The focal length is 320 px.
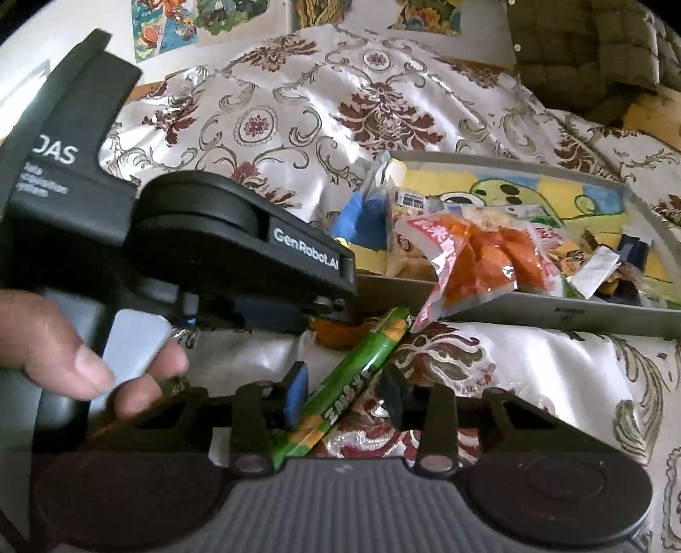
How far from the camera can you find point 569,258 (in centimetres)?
21.6

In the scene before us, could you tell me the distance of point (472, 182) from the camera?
35.5cm

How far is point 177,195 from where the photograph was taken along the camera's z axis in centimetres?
7.7

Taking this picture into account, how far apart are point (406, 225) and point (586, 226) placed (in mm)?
279

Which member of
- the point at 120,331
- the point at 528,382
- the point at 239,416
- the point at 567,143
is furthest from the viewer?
the point at 567,143

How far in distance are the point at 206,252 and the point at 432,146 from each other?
0.418 metres

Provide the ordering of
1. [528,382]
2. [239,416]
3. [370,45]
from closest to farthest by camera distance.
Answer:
1. [239,416]
2. [528,382]
3. [370,45]

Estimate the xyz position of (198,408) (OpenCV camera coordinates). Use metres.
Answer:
(-0.041, 0.031, 0.077)

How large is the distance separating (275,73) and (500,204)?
0.442m

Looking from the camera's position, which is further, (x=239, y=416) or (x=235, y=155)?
(x=235, y=155)

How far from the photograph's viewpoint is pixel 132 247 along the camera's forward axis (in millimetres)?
79

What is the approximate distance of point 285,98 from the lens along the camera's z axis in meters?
0.406

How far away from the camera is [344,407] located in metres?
0.142

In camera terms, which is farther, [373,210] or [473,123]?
[473,123]

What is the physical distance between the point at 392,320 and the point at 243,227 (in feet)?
0.372

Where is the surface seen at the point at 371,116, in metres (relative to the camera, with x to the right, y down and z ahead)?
(0.039, -0.267, 0.416)

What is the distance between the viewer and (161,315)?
0.109 meters

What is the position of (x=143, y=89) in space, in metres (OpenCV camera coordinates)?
(-0.506, -0.516, 0.541)

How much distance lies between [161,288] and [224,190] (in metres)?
0.045

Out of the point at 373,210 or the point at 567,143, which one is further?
the point at 567,143

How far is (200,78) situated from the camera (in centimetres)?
53.2

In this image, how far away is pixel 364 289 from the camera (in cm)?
20.3

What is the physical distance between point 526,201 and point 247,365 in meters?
0.346
